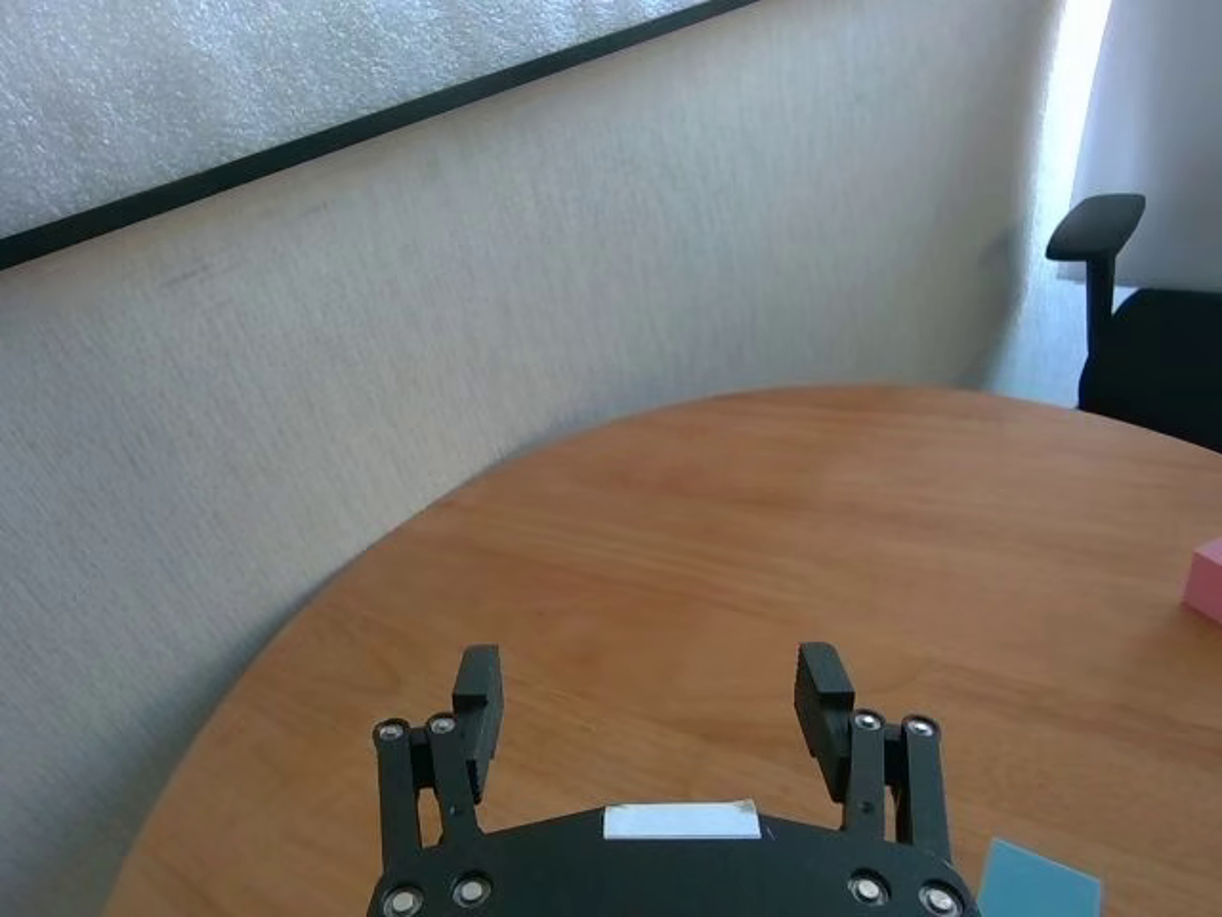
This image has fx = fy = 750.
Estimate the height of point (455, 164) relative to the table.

0.205 m

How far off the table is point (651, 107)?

0.191 m

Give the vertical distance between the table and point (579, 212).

0.141 m

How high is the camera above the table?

0.283 m

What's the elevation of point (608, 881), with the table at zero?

0.186 m

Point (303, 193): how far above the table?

0.222 m

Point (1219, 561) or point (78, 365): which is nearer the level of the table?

Point (1219, 561)

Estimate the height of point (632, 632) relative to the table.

0.000 m

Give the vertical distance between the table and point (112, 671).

0.028 m

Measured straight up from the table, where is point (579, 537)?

0.000 m

